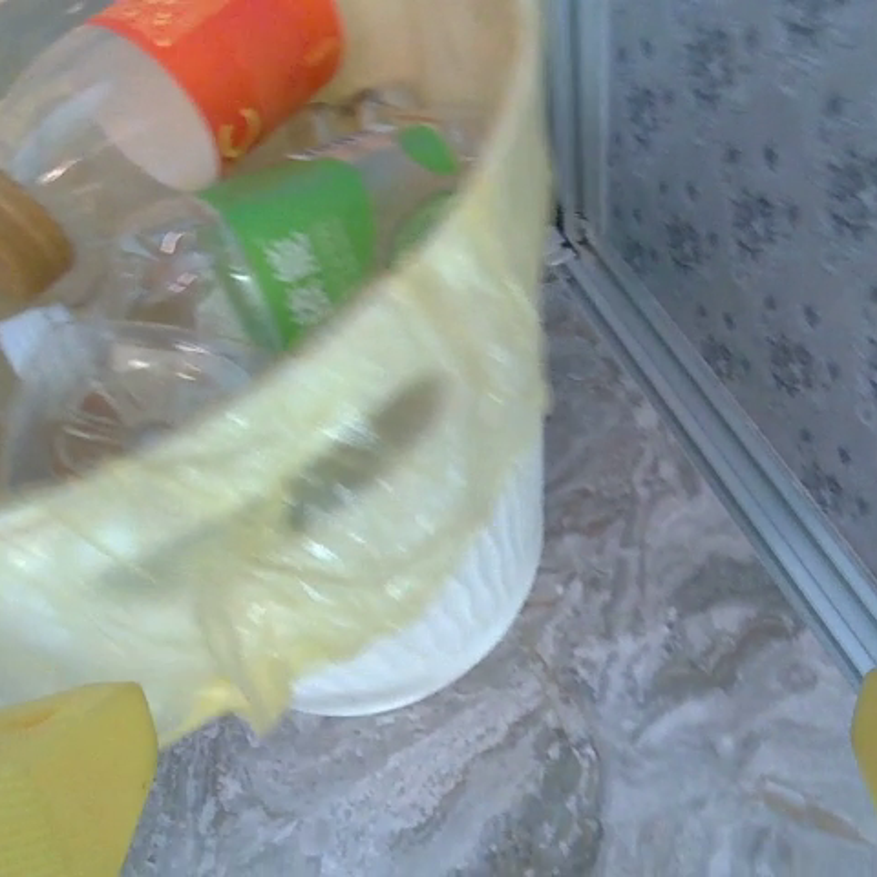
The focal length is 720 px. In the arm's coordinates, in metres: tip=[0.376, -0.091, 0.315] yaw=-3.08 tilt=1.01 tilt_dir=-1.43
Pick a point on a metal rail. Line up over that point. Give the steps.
Metal rail: at (731, 457)
Going straight down, the gripper lands at: (582, 838)
Offset right in the picture: about 0.108 m
Offset up in the picture: about 0.208 m
Picture right, in the arm's axes = (cos(yaw), sin(yaw)) = (cos(-3.08), sin(-3.08)) = (-0.998, -0.062)
Picture up, in the arm's axes = (-sin(yaw), cos(yaw)) = (0.062, -0.998)
Move = offset right * picture right + offset up * picture up = 0.108 * (-0.998, -0.062) + 0.208 * (0.062, -0.998) = (-0.095, -0.214) m
Goal = tip + move = (0.376, -0.091) + (-0.095, -0.214) = (0.281, -0.305) m
Length of the move = sqrt((-0.095)^2 + (-0.214)^2) = 0.234 m
Lined up already (within 0.02 m)? 0.234 >= 0.02, so no
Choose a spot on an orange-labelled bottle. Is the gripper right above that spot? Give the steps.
Orange-labelled bottle: at (220, 55)
Going straight down, the gripper lands at: (582, 838)
Offset right in the picture: about -0.092 m
Offset up in the picture: about 0.211 m
Picture right, in the arm's axes = (cos(yaw), sin(yaw)) = (cos(-3.08), sin(-3.08)) = (-0.998, -0.062)
Picture up, in the arm's axes = (-sin(yaw), cos(yaw)) = (0.062, -0.998)
Move = offset right * picture right + offset up * picture up = -0.092 * (-0.998, -0.062) + 0.211 * (0.062, -0.998) = (0.105, -0.205) m
Goal = tip + move = (0.376, -0.091) + (0.105, -0.205) = (0.481, -0.296) m
Length of the move = sqrt(0.105^2 + (-0.205)^2) = 0.230 m
Lined up (within 0.02 m)? 0.230 >= 0.02, so no
